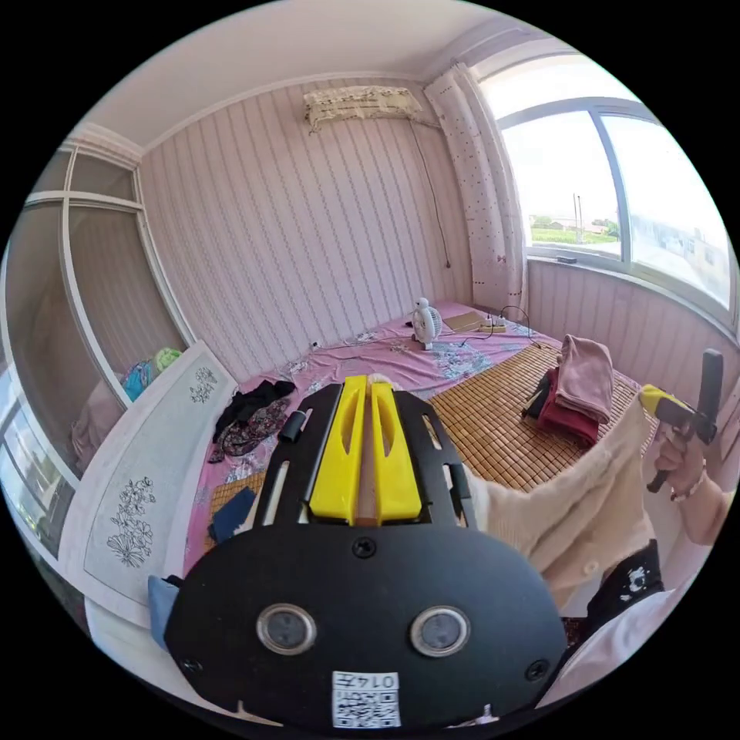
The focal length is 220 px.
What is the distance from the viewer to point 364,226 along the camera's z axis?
1750mm

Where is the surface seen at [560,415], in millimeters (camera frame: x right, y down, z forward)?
(753, 147, 661)

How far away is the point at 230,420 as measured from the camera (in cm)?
135.8

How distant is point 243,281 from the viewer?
5.426ft

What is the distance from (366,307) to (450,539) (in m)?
2.245

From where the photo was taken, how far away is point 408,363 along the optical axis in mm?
1495

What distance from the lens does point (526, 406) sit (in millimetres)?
838

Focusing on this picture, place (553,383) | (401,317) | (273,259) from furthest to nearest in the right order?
(401,317) > (273,259) > (553,383)

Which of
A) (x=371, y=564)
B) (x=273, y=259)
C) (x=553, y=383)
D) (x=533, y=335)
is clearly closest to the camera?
(x=371, y=564)

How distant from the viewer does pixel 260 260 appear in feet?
5.311

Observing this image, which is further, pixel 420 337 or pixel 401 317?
pixel 401 317

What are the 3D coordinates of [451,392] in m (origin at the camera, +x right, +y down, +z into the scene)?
(0.434, 0.080, 1.135)

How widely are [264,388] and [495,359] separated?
1713 mm

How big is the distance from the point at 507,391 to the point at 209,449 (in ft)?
6.349

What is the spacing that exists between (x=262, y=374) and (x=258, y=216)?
1514 mm

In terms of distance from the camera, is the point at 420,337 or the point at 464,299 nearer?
the point at 420,337

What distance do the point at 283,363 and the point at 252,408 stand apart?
2.754 ft

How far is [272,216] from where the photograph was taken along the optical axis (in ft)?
4.820

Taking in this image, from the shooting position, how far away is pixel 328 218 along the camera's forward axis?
162.4cm

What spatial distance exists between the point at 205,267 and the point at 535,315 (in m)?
3.171

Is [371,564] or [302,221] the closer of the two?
[371,564]

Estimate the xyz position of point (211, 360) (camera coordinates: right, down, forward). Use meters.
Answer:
(-1.548, -0.171, 1.764)

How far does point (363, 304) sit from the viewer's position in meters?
2.130
